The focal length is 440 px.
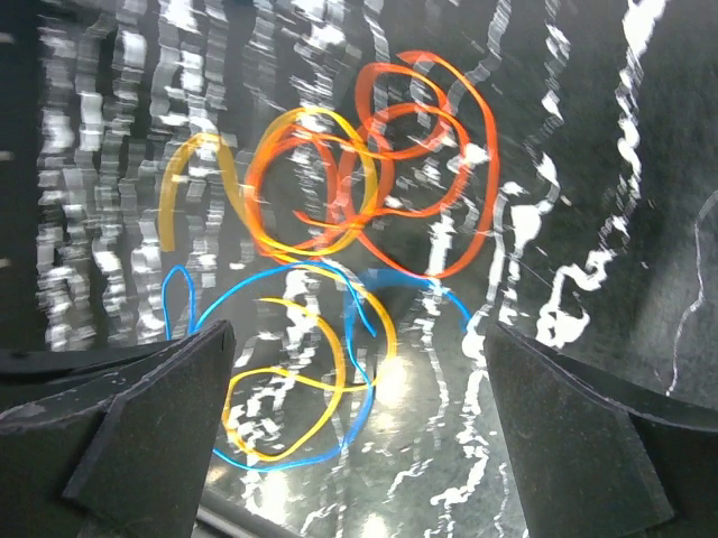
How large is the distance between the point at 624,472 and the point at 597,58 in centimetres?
22.2

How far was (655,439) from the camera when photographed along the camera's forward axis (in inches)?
2.48

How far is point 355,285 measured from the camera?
29.6 cm

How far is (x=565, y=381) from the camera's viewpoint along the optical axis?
0.301 ft

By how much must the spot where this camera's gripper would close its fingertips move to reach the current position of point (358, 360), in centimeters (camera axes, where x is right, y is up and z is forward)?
(-0.2, -3.9, 15.0)

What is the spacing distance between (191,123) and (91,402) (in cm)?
31.9

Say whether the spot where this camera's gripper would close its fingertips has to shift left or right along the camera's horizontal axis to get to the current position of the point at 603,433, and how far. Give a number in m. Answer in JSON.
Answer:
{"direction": "right", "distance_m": 0.044}

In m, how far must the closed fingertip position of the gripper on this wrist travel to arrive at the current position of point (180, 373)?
0.061

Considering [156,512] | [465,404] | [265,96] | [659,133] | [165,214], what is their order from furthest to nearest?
1. [165,214]
2. [265,96]
3. [465,404]
4. [659,133]
5. [156,512]

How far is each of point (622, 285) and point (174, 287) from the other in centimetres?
33.0

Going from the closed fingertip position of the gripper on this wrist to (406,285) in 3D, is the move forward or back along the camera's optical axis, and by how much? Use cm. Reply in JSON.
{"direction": "forward", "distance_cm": 13.0}

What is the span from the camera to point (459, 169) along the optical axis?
25.8 cm

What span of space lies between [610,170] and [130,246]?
379 millimetres

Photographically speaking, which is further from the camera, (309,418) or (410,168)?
(309,418)

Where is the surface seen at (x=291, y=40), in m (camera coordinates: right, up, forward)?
(-0.050, 0.162, 0.302)

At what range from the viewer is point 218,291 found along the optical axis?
0.351 m

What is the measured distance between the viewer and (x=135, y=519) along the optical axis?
8.5 cm

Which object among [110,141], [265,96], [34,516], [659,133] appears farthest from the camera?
[110,141]

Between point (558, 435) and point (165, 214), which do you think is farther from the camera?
point (165, 214)

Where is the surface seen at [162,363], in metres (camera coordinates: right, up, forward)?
(-0.048, -0.021, 0.103)

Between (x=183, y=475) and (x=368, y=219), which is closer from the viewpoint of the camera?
(x=183, y=475)

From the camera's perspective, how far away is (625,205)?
222 millimetres

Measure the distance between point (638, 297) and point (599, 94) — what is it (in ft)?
0.348

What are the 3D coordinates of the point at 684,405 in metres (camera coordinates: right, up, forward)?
(0.060, -0.024, 0.081)

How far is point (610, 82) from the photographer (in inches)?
8.70

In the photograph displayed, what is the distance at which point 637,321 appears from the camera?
0.224m

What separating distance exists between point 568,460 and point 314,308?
23.5 cm
